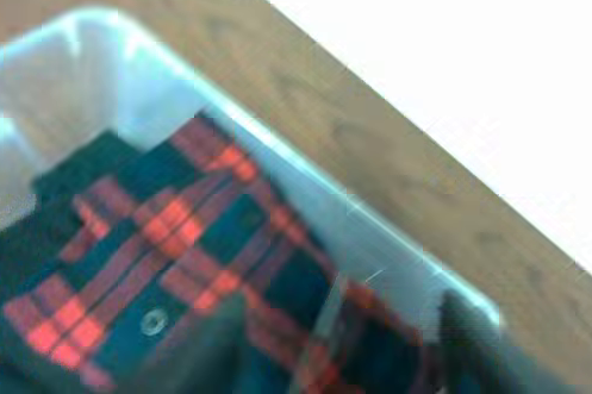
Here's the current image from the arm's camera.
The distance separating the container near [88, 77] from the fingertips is 295 mm.
